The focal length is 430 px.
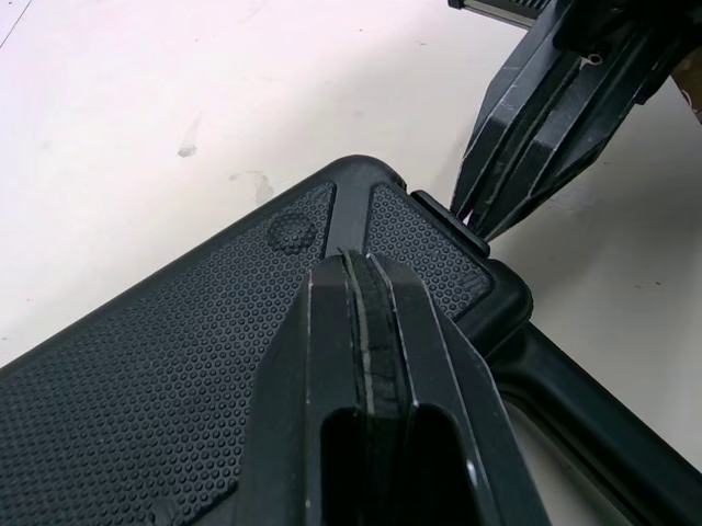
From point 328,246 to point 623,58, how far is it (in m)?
0.093

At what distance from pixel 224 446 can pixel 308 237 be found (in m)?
0.058

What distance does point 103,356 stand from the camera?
0.114 m

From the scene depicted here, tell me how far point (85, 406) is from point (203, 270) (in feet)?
0.148

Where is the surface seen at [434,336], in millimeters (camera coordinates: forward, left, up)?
(65, -12, -11)

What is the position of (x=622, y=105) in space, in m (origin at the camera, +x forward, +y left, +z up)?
(0.113, -0.071, 0.041)

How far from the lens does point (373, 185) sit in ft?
0.418

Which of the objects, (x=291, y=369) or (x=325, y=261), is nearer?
(x=291, y=369)

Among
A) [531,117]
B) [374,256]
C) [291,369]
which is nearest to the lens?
[291,369]

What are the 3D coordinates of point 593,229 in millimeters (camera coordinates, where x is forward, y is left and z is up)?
(151, -85, 11)

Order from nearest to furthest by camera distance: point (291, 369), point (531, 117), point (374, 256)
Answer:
point (291, 369) < point (374, 256) < point (531, 117)

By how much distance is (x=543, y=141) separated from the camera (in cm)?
11.5

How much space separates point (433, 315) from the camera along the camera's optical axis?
2.68 inches

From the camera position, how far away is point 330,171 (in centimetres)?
13.4

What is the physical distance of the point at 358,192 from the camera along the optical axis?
127 mm

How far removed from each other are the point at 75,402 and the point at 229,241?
0.057 metres

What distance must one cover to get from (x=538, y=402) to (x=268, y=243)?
86 mm

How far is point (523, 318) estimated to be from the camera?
11.1 cm

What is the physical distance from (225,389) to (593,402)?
0.304 ft

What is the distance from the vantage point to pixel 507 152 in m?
0.120

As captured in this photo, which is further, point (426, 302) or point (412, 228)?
point (412, 228)

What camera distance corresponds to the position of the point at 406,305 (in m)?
0.069

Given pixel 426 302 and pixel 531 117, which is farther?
pixel 531 117
